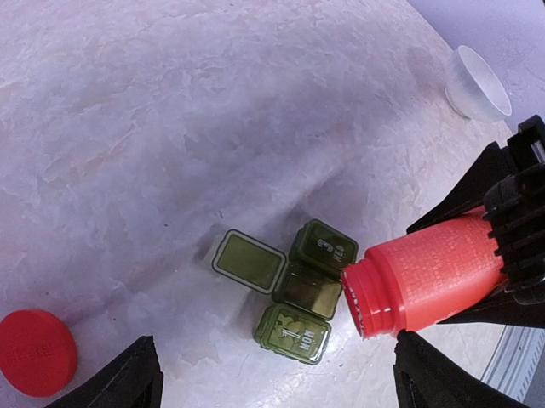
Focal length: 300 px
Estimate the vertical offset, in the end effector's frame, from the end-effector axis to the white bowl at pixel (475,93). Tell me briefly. It's 3.1 inches up.
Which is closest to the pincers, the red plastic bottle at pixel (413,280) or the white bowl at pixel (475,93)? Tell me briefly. Closer one's the red plastic bottle.
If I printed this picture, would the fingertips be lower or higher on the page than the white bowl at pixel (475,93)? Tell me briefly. The fingertips are lower in the picture.
